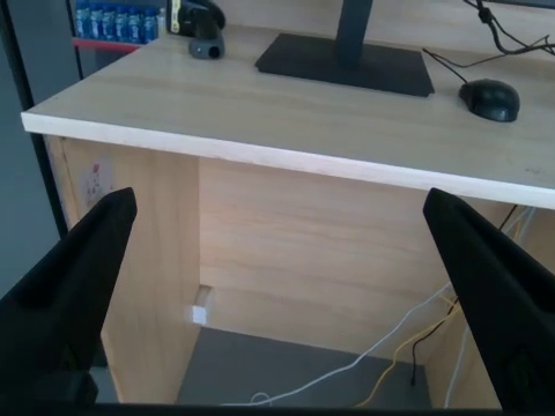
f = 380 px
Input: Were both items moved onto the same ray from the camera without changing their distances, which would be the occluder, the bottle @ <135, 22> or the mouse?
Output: the mouse
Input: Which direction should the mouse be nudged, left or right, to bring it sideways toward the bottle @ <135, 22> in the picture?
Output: left
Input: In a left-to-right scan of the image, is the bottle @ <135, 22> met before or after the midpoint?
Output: before
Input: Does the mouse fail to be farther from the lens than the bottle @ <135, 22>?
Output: yes
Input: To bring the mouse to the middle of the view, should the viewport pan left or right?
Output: right
